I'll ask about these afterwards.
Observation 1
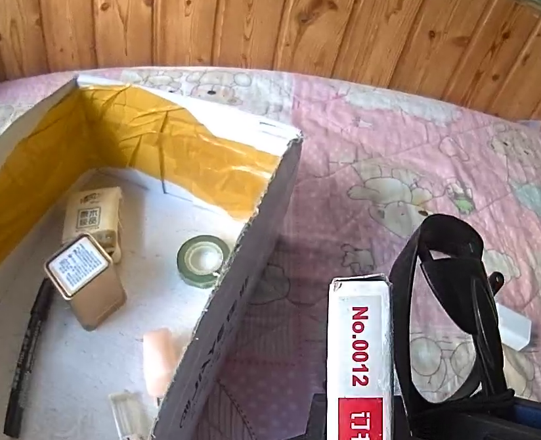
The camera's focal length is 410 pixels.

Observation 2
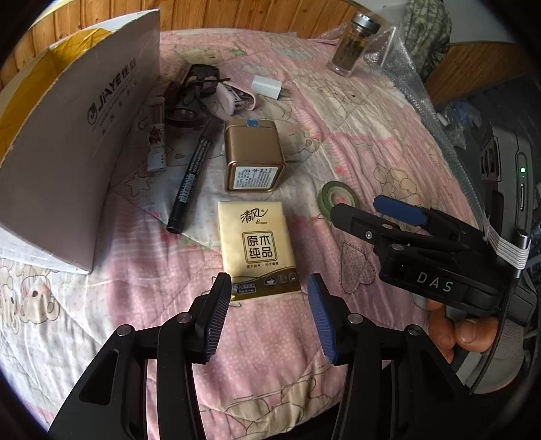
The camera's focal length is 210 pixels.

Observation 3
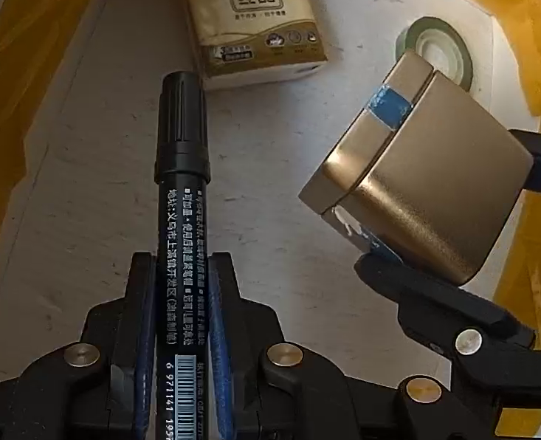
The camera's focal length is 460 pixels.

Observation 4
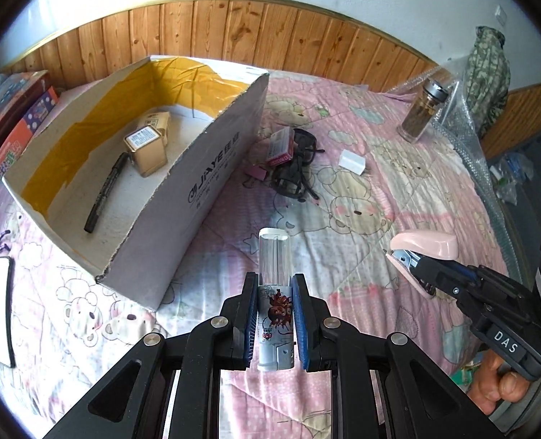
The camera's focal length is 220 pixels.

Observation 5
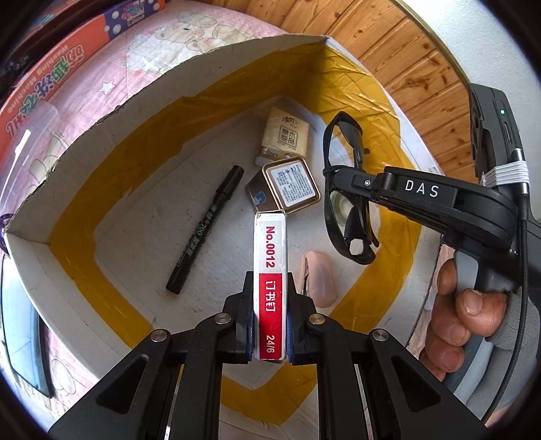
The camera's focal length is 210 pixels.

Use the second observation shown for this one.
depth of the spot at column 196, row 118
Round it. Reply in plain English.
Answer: From where the picture was taken, the spot at column 196, row 118 is about 0.20 m away.
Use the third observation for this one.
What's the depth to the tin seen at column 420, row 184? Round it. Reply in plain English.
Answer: Looking through the camera, the tin seen at column 420, row 184 is about 0.11 m away.
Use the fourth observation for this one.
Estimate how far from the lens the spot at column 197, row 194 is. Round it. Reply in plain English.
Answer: The image puts the spot at column 197, row 194 at a depth of 0.20 m.
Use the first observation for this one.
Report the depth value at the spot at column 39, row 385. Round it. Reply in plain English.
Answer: The camera sees the spot at column 39, row 385 at a depth of 0.26 m.
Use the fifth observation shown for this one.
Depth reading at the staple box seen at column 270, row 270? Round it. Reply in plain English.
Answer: Measured from the camera, the staple box seen at column 270, row 270 is 0.09 m away.
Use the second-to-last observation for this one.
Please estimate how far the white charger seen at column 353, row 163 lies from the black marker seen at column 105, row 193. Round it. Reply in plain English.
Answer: Taking depth into account, the white charger seen at column 353, row 163 and the black marker seen at column 105, row 193 are 0.38 m apart.
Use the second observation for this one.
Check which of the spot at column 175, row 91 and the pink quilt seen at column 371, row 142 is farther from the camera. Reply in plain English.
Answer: Of the spot at column 175, row 91 and the pink quilt seen at column 371, row 142, the camera is farther from the pink quilt seen at column 371, row 142.
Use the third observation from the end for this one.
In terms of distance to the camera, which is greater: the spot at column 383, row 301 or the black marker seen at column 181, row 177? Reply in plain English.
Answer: Of the spot at column 383, row 301 and the black marker seen at column 181, row 177, the one sitting further away is the spot at column 383, row 301.
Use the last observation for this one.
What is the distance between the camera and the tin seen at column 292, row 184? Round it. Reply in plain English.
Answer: From the lens, the tin seen at column 292, row 184 is about 0.18 m away.
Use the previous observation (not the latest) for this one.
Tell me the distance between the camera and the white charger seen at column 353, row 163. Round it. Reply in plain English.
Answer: The depth at the white charger seen at column 353, row 163 is 0.34 m.
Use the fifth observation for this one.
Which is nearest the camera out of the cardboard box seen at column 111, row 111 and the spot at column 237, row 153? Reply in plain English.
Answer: The cardboard box seen at column 111, row 111 and the spot at column 237, row 153 differ in depth, and the closer of them is the cardboard box seen at column 111, row 111.
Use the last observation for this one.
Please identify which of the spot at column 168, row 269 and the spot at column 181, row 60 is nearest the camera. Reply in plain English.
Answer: Of the spot at column 181, row 60 and the spot at column 168, row 269, the one nearer the lens is the spot at column 168, row 269.
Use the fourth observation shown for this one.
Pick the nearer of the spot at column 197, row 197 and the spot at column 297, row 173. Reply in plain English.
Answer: The spot at column 197, row 197 and the spot at column 297, row 173 differ in depth, and the closer of them is the spot at column 197, row 197.
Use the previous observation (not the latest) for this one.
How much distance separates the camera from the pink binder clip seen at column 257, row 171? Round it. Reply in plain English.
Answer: The camera sees the pink binder clip seen at column 257, row 171 at a depth of 0.31 m.
